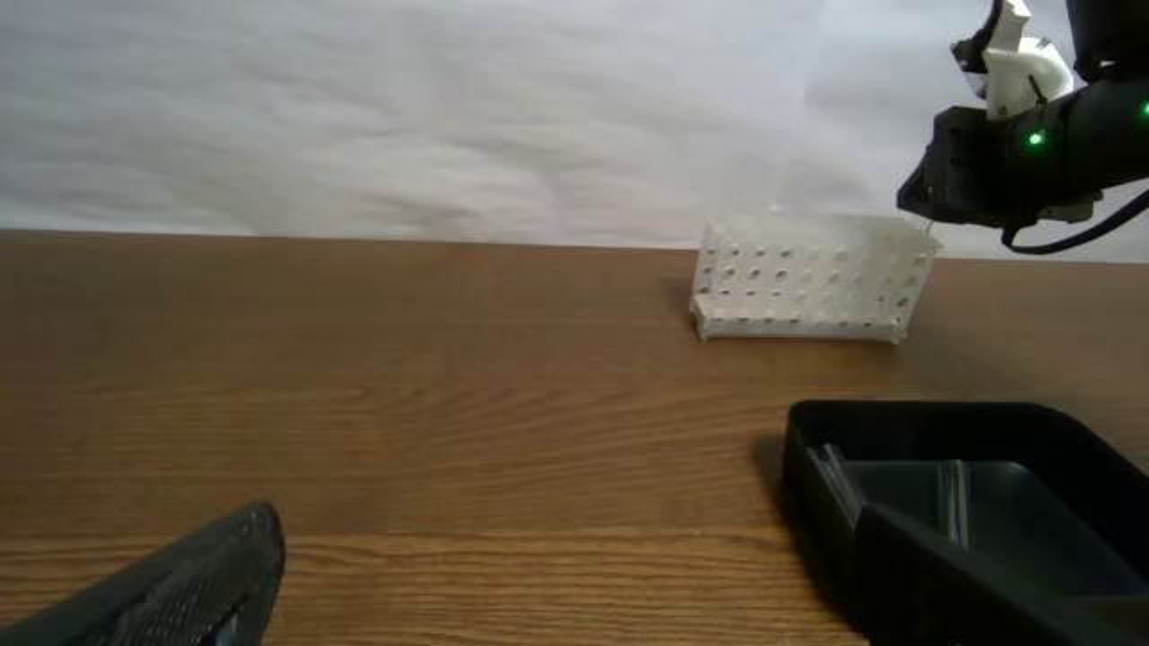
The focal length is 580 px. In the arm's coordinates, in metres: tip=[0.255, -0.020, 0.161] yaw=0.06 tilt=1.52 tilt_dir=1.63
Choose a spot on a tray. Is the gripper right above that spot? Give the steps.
Tray: pixel (817, 474)
Spot straight below the gripper: below the image
Gap right in the image: about 0.138 m
Gap up in the image: about 0.164 m
Image right, in the arm's axes = (cos(yaw), sin(yaw)) = (cos(0.06), sin(0.06)) = (0.998, 0.060)
Image up, in the arm's axes = (-sin(yaw), cos(yaw)) = (-0.060, 0.998)
Move = gap right * image right + gap up * image up = 0.138 * (0.998, 0.060) + 0.164 * (-0.060, 0.998) = (0.128, 0.172) m
Goal = tip + move = (0.255, -0.020) + (0.128, 0.172) = (0.383, 0.152) m
Length of the move = sqrt(0.128^2 + 0.172^2) = 0.214 m
Lined up (within 0.02 m)? 0.214 >= 0.02, so no
